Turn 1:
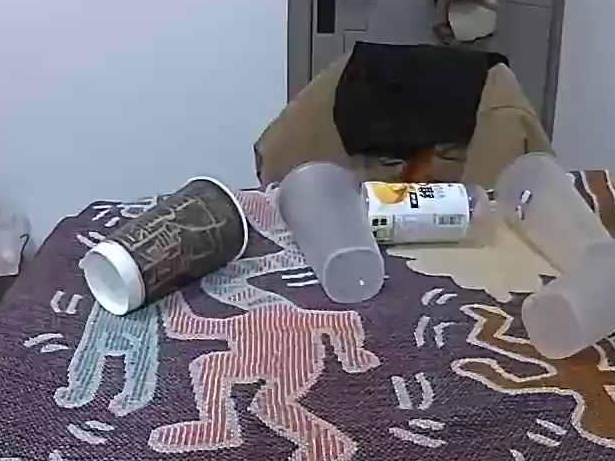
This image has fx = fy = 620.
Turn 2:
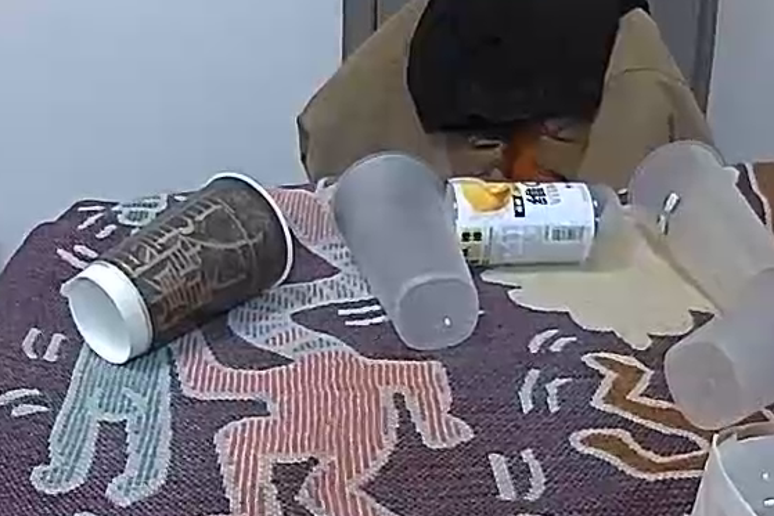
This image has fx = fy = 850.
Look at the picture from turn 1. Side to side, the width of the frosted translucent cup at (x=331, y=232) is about 0.070 m.
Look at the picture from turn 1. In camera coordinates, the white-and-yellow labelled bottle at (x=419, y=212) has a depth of 0.611 m.
